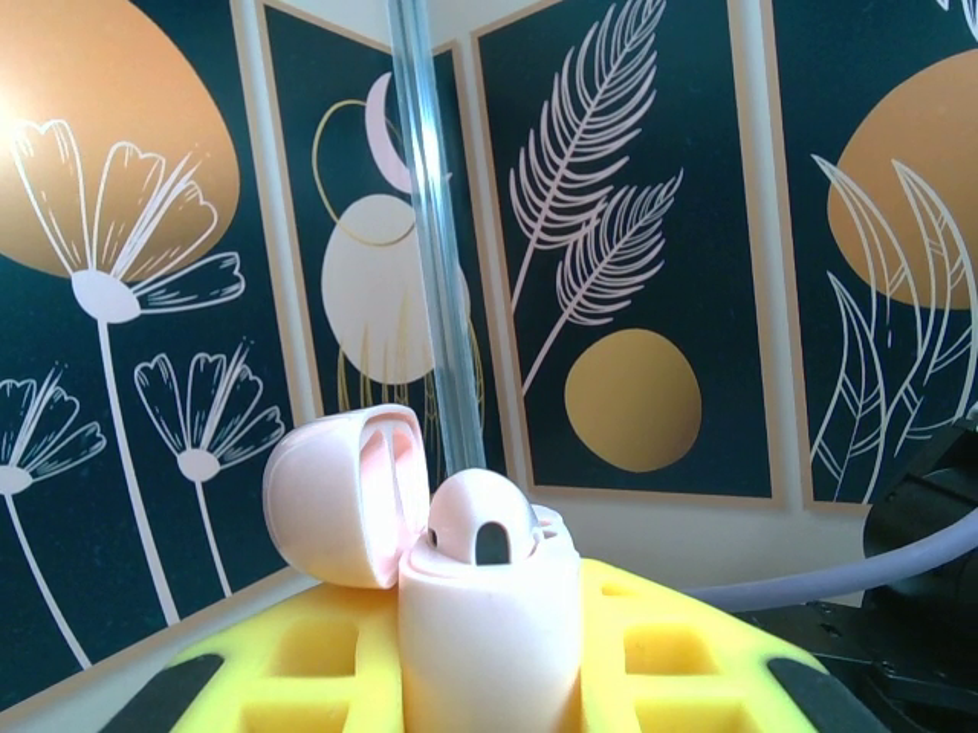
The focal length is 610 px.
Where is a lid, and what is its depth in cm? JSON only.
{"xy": [347, 492], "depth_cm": 6.7}
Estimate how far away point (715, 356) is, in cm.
68.9
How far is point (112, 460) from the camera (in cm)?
50.9
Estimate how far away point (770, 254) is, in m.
0.64
